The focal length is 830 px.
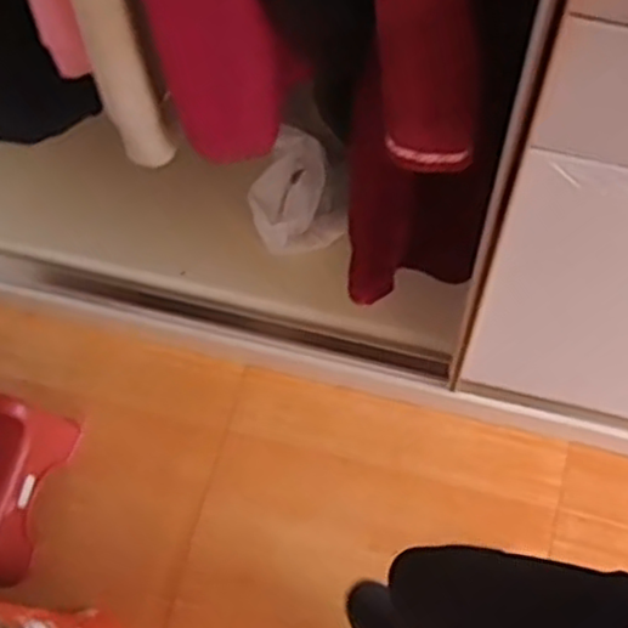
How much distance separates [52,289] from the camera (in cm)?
154.5

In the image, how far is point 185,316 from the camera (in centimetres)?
152.2

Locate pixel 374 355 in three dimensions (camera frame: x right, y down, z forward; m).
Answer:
(0.108, 0.074, 1.441)

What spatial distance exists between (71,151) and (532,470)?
94.8cm

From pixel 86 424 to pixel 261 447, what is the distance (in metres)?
0.32

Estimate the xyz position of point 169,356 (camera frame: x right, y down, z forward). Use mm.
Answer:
(-262, 82, 1553)

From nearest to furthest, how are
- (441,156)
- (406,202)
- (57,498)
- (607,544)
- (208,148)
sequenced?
(441,156) → (208,148) → (406,202) → (607,544) → (57,498)

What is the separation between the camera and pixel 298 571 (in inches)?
55.29

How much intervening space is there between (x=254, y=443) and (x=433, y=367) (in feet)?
1.17

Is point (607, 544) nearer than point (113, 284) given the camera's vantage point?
Yes

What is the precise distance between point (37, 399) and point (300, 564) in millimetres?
583

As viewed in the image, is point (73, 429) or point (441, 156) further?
point (73, 429)

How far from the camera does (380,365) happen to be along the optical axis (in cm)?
144.2

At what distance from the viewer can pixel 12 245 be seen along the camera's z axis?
4.968 feet

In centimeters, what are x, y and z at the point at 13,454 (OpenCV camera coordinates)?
(-45.9, 22.1, 131.2)

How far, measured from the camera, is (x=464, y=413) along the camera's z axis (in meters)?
1.44

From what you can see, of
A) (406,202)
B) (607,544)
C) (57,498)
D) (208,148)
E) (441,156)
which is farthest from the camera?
(57,498)

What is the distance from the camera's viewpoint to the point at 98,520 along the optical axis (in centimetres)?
149.6

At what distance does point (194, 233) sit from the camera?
4.758ft

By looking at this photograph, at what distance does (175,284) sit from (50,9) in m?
0.72

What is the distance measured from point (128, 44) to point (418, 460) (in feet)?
2.91

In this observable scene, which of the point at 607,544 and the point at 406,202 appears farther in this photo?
the point at 607,544

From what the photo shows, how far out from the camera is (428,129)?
771 mm
